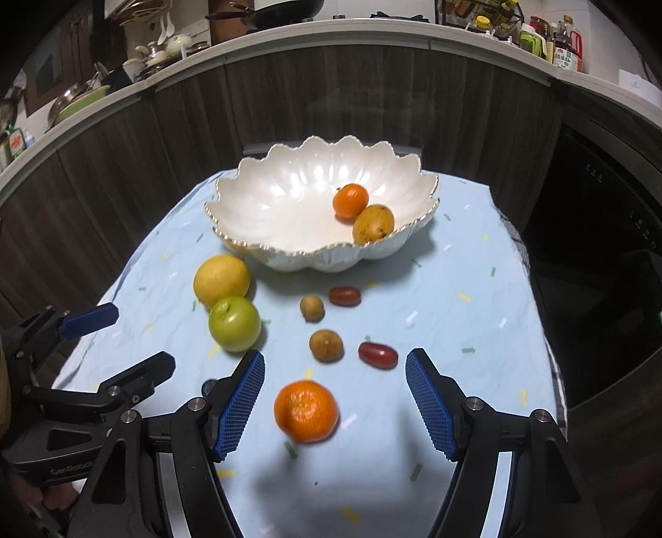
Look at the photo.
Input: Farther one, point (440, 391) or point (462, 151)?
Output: point (462, 151)
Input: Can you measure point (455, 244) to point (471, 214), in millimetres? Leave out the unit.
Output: 81
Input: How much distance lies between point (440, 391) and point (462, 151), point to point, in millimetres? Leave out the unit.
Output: 738
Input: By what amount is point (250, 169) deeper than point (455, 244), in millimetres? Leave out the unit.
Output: 53
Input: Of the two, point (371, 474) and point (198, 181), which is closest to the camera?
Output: point (371, 474)
